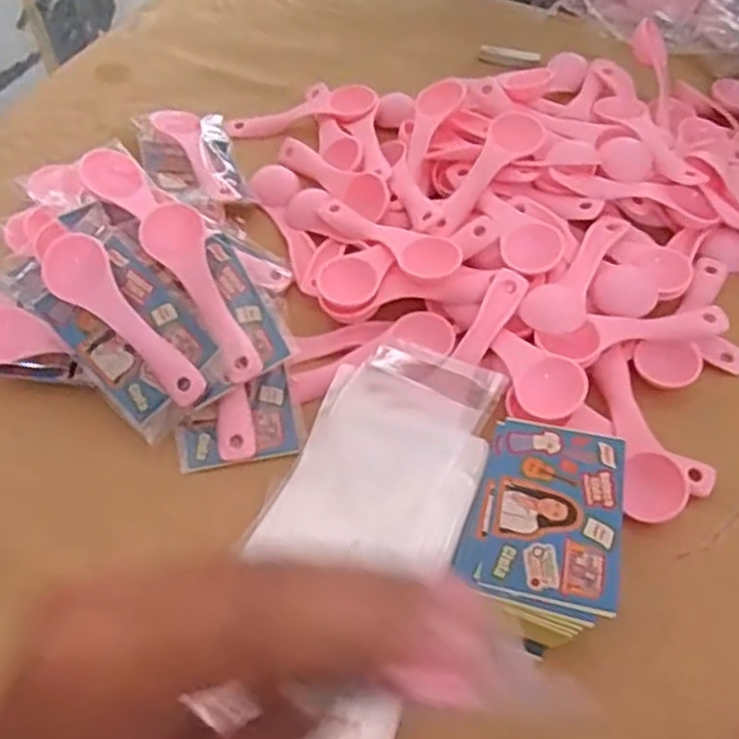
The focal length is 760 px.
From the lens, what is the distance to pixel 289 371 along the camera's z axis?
17.09 inches

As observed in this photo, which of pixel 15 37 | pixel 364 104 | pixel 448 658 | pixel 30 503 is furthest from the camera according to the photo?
pixel 15 37

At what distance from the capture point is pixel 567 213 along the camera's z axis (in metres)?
0.480

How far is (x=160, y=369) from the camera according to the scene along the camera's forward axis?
412 mm

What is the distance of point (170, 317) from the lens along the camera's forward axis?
41.5 cm

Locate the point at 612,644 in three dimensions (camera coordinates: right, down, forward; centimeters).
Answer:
(11.2, 12.7, 35.1)

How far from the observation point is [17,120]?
56.2cm

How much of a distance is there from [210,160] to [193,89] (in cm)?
10.6

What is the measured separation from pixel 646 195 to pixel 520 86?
127 mm

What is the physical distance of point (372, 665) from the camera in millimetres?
177

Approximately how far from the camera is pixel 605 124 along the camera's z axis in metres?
0.521

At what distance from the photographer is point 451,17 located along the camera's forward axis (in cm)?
65.8

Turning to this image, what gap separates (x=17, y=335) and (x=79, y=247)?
2.56 inches

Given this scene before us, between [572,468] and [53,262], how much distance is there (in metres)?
0.294

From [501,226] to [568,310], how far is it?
70 millimetres

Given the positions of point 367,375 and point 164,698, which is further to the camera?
point 367,375

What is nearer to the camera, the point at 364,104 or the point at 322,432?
the point at 322,432

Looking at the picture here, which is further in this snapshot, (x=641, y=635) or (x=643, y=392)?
(x=643, y=392)

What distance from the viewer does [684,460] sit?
1.322 feet

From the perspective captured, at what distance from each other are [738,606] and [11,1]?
1224 millimetres

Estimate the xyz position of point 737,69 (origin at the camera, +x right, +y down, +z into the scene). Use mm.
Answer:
(291, -238, 604)

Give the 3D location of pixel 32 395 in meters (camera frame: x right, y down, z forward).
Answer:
(-0.187, 0.014, 0.423)

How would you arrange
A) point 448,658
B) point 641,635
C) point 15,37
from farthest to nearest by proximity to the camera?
point 15,37, point 641,635, point 448,658
